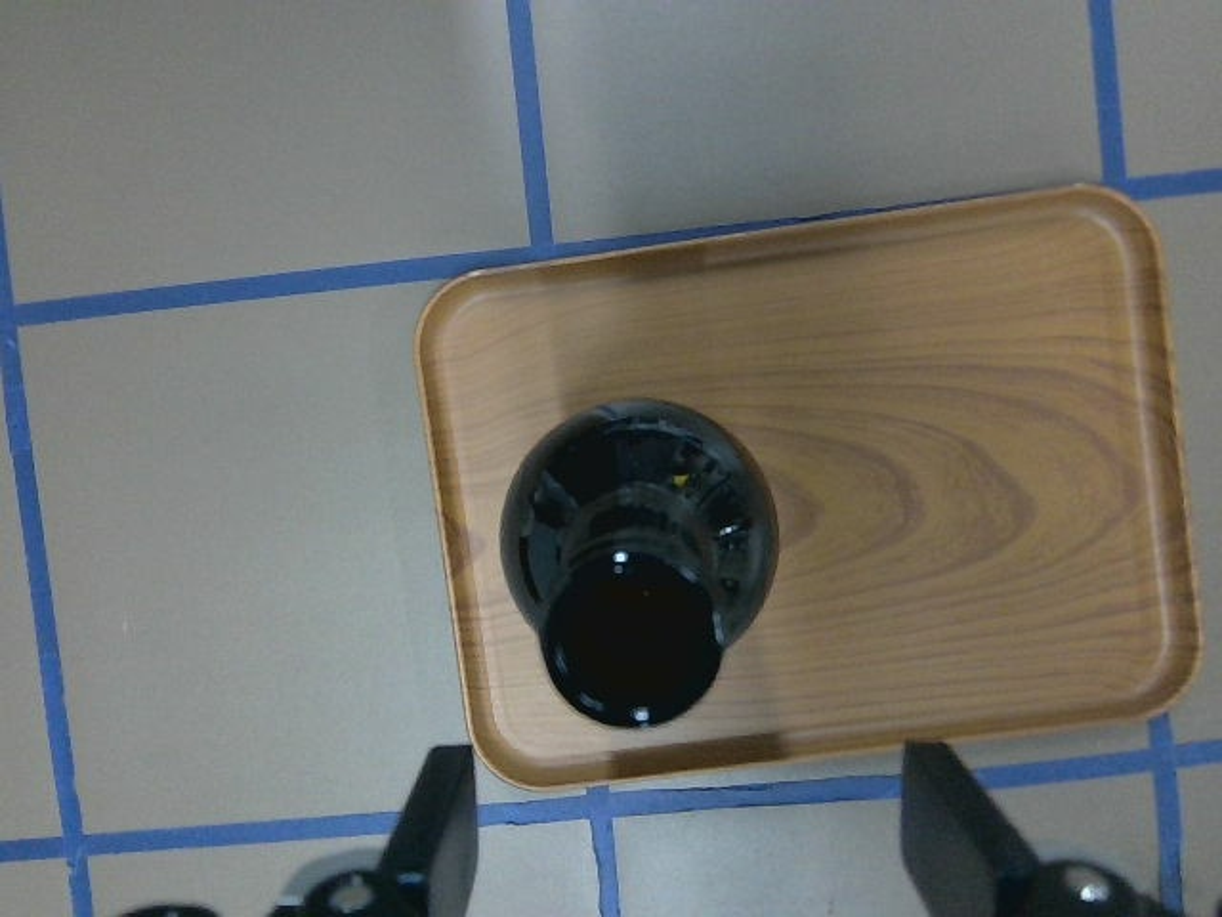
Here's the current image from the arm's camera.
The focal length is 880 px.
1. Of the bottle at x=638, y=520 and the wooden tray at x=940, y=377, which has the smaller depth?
bottle
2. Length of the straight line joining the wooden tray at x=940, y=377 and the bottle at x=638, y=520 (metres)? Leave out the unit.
0.229
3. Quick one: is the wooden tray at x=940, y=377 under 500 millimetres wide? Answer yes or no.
yes
